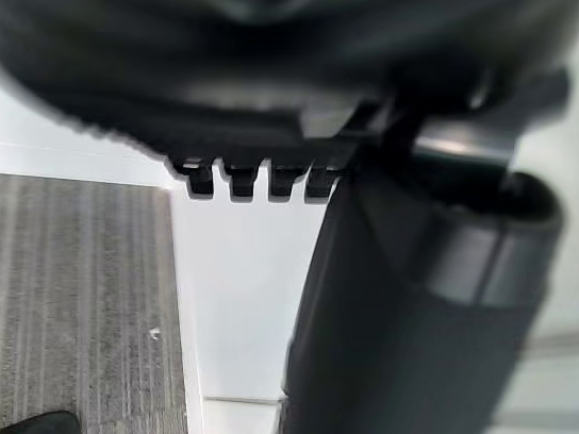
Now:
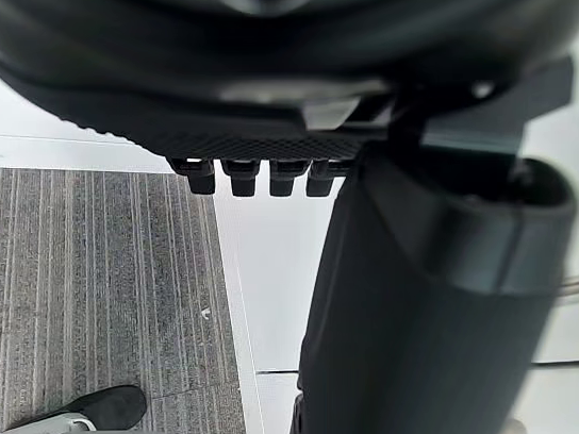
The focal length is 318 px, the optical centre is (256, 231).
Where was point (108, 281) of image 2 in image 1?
[47, 297]
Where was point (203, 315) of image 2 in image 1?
[152, 335]
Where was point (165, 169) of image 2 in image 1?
[126, 179]
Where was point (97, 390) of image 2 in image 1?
[26, 417]
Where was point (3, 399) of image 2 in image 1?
out of view
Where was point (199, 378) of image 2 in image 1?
[143, 403]
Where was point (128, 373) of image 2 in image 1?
[62, 399]
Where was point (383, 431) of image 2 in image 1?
on the gripper
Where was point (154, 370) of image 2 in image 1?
[93, 395]
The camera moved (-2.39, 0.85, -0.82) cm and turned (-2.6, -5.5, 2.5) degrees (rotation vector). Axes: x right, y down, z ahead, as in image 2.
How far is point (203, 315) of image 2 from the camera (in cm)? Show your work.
Same point in image 1: (152, 335)
Lens distortion: small
Without the rotation = (152, 335) rotated by (2.6, 5.5, -2.5) degrees = (190, 320)
Parallax in x = 190 - 203 = -13 px
Pixels from centre = 190 - 256 = -66 px
Depth = (focal length * move right - pixels from centre * move ahead) / parallax = (318 * (-2.39) - (-66) * (-0.82)) / (-13) = (-760.02 - 54.12) / (-13) = -814.14 / (-13) = 62.6 cm
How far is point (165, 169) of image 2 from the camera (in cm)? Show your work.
Same point in image 1: (126, 179)
Lens distortion: small
Without the rotation = (126, 179) rotated by (2.6, 5.5, -2.5) degrees = (157, 171)
Parallax in x = 157 - 165 = -8 px, too small to triangulate
Estimated depth: about 69.1 cm
